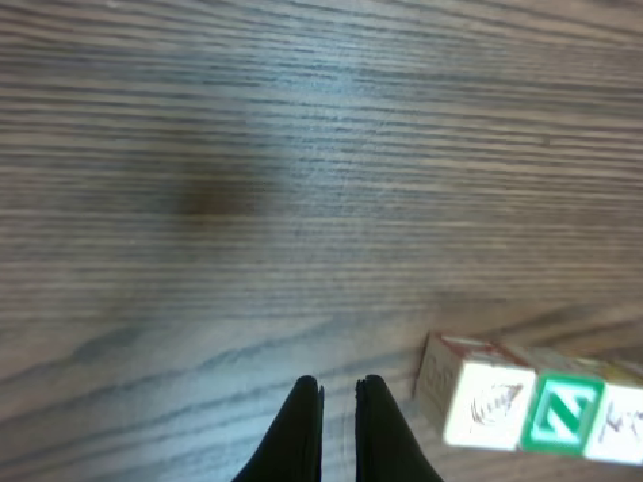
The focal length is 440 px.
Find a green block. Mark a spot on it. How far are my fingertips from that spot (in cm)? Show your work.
Where the fingertips would meet: pixel (330, 400), depth ≈ 9.5 cm
Green block: pixel (566, 404), depth ≈ 16.0 cm
Forward = object depth − fingertip depth = 16.0 − 9.5 = 6.5 cm
Right of the fingertips ≈ 8.6 cm
Down from the fingertips ≈ 2.5 cm
Distance = √(forward² + right² + down²) = √(6.5² + 8.6² + 2.5²) = 11.1 cm
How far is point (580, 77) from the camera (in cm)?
17.3
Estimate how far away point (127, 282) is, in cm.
15.1
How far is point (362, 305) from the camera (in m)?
0.17
